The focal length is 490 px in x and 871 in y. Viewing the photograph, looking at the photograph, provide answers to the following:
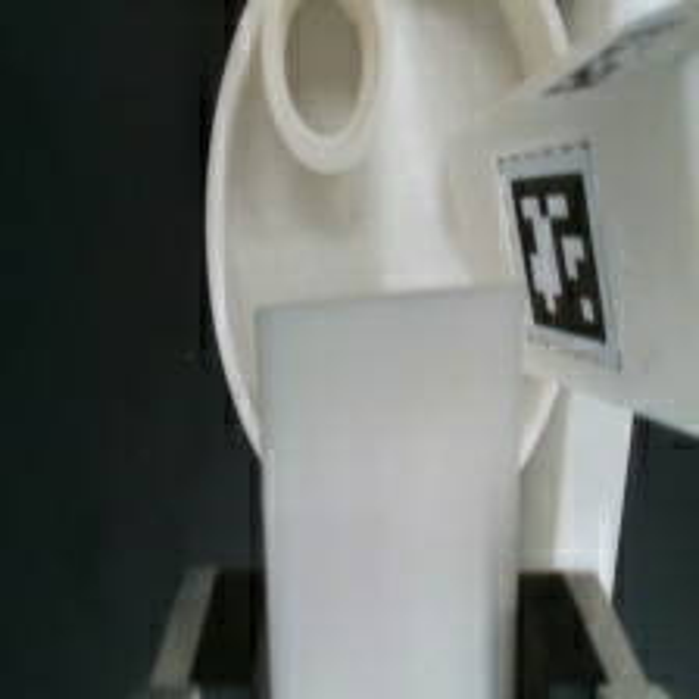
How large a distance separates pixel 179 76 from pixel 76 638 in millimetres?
106

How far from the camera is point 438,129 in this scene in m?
0.146

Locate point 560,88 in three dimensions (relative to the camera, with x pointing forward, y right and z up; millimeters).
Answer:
(98, 41, 28)

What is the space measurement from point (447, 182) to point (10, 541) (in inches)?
5.86

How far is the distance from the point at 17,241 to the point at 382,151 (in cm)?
10.7

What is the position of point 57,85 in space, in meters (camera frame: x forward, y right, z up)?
(0.140, -0.084, 0.041)

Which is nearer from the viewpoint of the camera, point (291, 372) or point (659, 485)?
point (291, 372)

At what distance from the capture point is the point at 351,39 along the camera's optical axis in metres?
0.143

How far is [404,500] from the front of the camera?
0.074 metres

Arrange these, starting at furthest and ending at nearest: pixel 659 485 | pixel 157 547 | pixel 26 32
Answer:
1. pixel 659 485
2. pixel 157 547
3. pixel 26 32

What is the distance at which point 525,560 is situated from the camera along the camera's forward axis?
0.537ft

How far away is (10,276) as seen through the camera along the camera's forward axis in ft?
0.474

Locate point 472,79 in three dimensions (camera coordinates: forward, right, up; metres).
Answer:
(0.146, 0.035, 0.044)

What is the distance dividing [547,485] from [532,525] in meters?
0.012

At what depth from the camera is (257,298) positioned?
0.144 metres

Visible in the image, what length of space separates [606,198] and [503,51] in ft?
0.226

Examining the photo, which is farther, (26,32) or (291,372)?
(26,32)

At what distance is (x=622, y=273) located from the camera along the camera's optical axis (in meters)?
0.086

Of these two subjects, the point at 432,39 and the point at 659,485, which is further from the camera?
the point at 659,485

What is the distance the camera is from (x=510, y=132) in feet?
0.341

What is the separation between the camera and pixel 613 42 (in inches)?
4.16

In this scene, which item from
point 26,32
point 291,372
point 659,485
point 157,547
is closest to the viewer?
point 291,372

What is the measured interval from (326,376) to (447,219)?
0.286 ft
